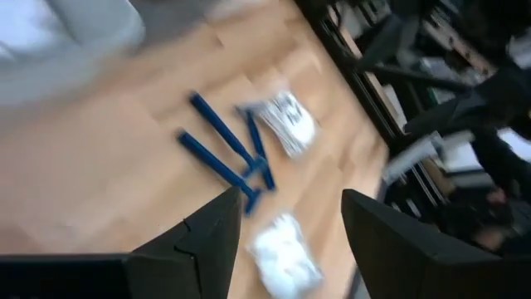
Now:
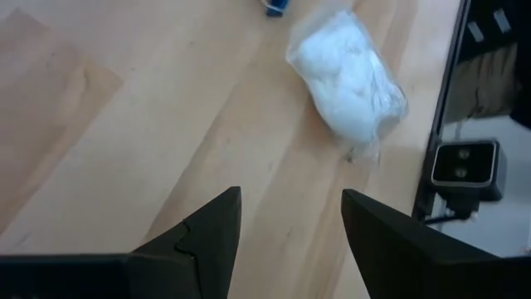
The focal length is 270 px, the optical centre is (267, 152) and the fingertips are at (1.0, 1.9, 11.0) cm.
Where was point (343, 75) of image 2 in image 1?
[278, 260]
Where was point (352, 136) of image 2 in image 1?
[280, 297]
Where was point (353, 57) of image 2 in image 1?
[286, 246]
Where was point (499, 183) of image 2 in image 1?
out of view
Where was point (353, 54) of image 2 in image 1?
[286, 244]
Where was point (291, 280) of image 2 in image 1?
out of view
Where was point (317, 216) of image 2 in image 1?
out of view
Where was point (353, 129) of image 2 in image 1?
[281, 295]
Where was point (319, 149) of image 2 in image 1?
out of view
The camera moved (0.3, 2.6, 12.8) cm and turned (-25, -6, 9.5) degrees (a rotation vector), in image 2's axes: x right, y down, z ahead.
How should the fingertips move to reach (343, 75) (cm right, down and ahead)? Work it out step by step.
In image 1: (278, 260)
Lens distortion: small
Without the rotation = (278, 260) rotated by (25, 6, -9.5) degrees = (312, 132)
Parallax in y = 132 − 75 = 57 px
Pixels from centre = 132 − 152 = -20 px
Depth = (focal length × move down − pixels from centre × move ahead) ÷ parallax = (270 × 2.6 − (-20) × 12.8) ÷ 57 = (702 − (-256)) ÷ 57 = 958 ÷ 57 = 16.8 cm
Right of the camera = (x − centre x) × depth ÷ focal length = (343 − 267) × 16.8 ÷ 270 = 4.7 cm
Down from the camera = (y − centre y) × depth ÷ focal length = (75 − 152) × 16.8 ÷ 270 = -4.8 cm
From the fingertips = (right, down, depth) − fingertips = (4.7, -4.8, 16.8) − (1.0, 1.9, 11.0) = (3.7, -6.7, 5.8) cm
If I closed now, would that point be between the fingertips? no
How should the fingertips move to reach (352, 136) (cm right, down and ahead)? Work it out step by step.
In image 1: (280, 297)
Lens distortion: small
Without the rotation = (280, 297) rotated by (25, 6, -9.5) degrees = (318, 163)
Parallax in x = 318 − 352 = -34 px
Pixels from centre = 318 − 267 = 51 px
Depth = (focal length × move right − pixels from centre × move ahead) ÷ parallax = (270 × 0.3 − 51 × 12.8) ÷ (-34) = (81 − 652.8) ÷ (-34) = -571.8 ÷ (-34) = 16.8 cm
Right of the camera = (x − centre x) × depth ÷ focal length = (352 − 267) × 16.8 ÷ 270 = 5.3 cm
Down from the camera = (y − centre y) × depth ÷ focal length = (136 − 152) × 16.8 ÷ 270 = -1.0 cm
From the fingertips = (right, down, depth) − fingertips = (5.3, -1.0, 16.8) − (1.0, 1.9, 11.0) = (4.3, -2.9, 5.8) cm
If I closed now, would that point be between the fingertips? no
